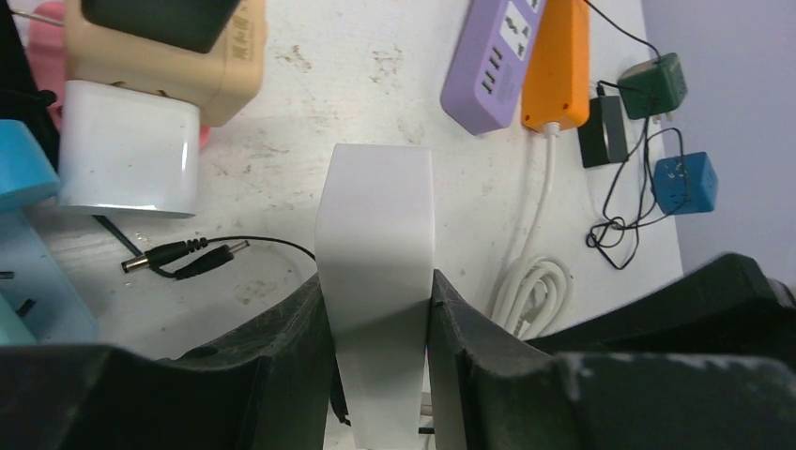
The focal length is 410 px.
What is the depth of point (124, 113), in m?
0.137
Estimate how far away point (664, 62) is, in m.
0.478
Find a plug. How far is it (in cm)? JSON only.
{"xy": [487, 70], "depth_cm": 29.3}
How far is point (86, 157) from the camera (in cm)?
13.0
